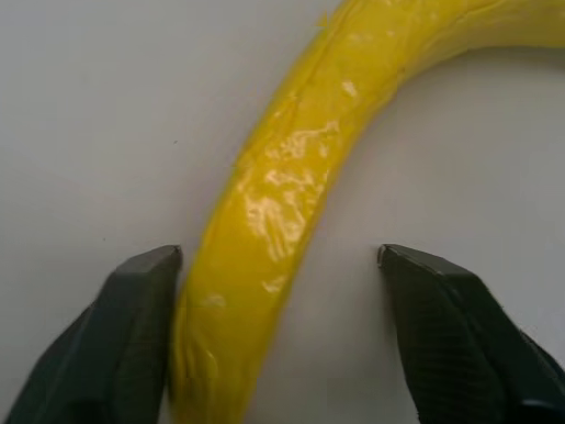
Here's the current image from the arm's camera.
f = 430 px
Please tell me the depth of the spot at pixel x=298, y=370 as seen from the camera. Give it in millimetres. The spot at pixel x=298, y=370 sits about 99 millimetres away.
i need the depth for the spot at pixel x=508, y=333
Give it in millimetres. Depth: 67 millimetres.
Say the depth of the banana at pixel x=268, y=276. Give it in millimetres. Approximately 76 millimetres.
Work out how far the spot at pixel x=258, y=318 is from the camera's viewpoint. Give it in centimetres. It's 7.5 centimetres away.
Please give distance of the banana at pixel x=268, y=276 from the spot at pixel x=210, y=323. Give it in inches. Close to 0.5 inches.
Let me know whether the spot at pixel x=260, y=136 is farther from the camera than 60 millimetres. yes
